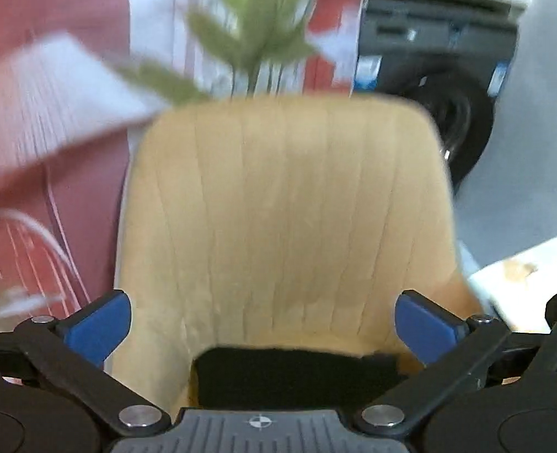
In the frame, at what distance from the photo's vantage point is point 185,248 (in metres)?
0.484

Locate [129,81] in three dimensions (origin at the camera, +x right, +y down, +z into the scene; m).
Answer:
(-0.150, -0.144, 0.376)

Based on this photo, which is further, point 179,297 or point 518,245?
point 518,245

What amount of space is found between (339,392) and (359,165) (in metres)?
0.285

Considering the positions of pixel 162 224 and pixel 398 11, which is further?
pixel 398 11

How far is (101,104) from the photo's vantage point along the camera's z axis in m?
0.368

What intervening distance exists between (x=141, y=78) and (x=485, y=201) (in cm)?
121.7

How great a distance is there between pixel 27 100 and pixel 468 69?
1.052 metres

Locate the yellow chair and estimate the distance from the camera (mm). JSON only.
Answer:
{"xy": [285, 204], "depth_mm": 485}

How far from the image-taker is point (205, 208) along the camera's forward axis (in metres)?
0.474

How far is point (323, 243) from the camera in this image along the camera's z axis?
1.683 ft

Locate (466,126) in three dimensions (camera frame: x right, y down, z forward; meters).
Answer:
(0.573, -0.295, 1.121)

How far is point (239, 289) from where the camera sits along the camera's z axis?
52.2cm

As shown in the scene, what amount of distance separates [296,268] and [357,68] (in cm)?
54.7

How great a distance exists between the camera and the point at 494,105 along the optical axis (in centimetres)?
110.6

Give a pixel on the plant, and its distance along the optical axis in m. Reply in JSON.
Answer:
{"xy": [269, 5], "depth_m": 0.413}

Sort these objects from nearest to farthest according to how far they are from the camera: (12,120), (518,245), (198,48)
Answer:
1. (12,120)
2. (198,48)
3. (518,245)

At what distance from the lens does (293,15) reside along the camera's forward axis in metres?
0.441

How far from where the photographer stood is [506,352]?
8.0 cm
